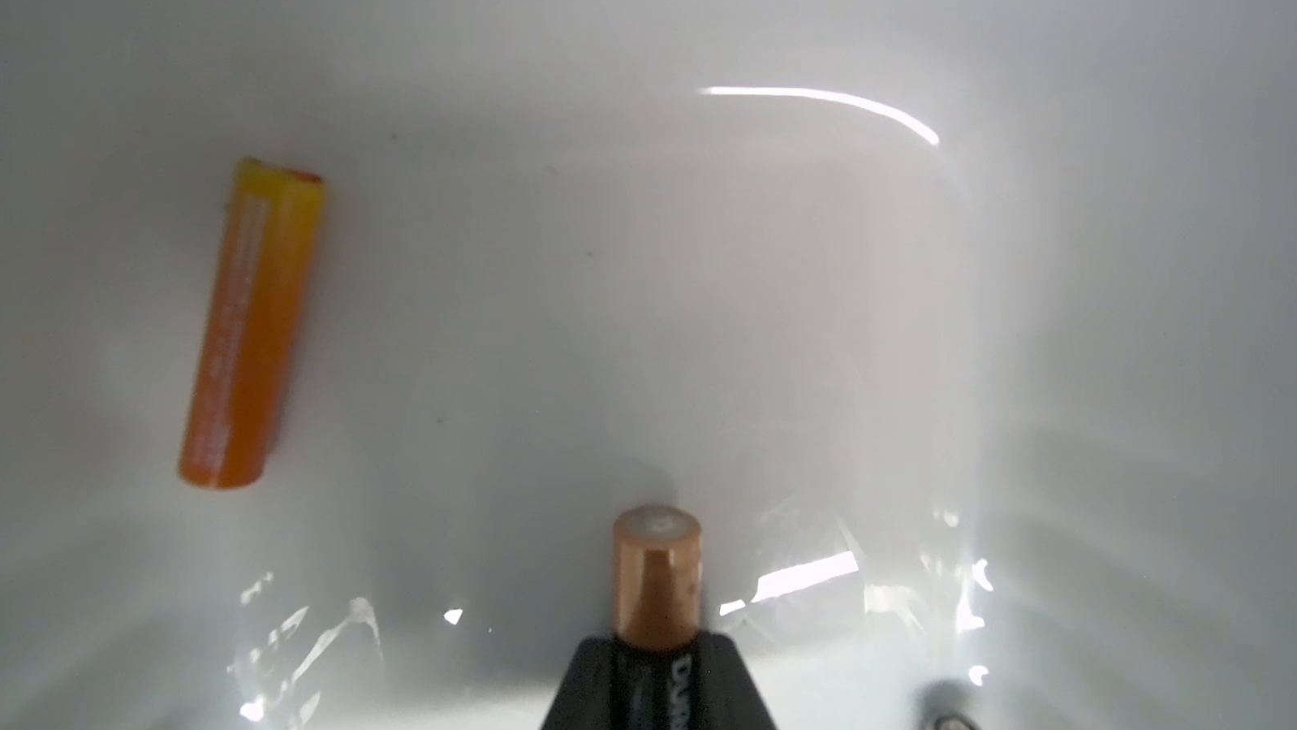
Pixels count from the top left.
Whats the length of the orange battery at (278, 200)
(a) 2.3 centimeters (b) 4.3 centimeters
b
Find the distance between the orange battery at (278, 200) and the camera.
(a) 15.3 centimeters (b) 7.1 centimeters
b
